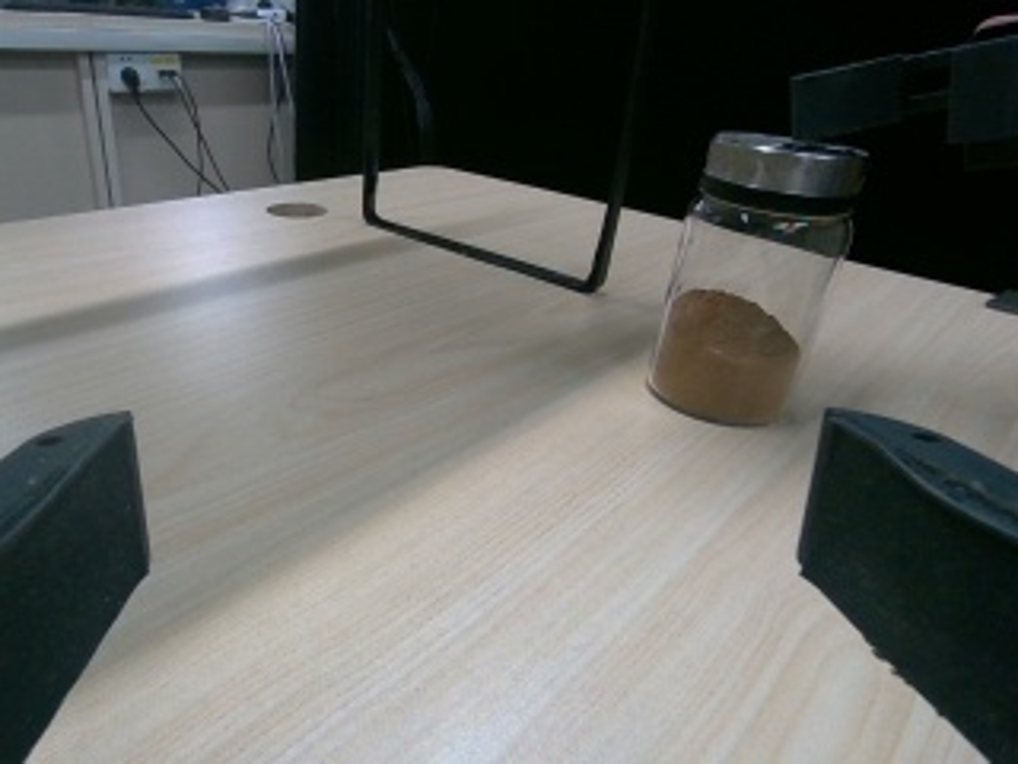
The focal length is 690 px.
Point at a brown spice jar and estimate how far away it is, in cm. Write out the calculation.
Location: (726, 354)
Endpoints: (706, 420), (746, 299)
Apparent size = sqrt((746 - 706)^2 + (420 - 299)^2) = 127 px
Actual size ≈ 5.2 cm
Distance = focal length * actual size / apparent size = 690 * 5.2 / 127 = 28.3 cm
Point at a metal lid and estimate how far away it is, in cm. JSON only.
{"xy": [765, 163], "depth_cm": 24.2}
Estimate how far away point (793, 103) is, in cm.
26.7
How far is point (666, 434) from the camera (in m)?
0.27
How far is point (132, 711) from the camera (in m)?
0.15
